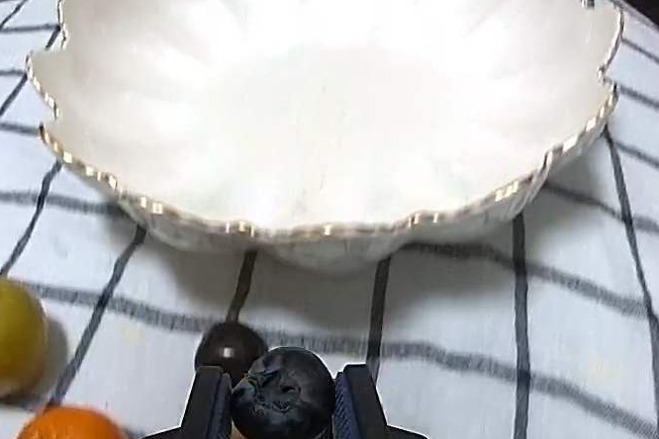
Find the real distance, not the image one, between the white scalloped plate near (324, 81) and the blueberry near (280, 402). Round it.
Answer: 10 inches
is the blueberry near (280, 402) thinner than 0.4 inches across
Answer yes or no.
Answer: No
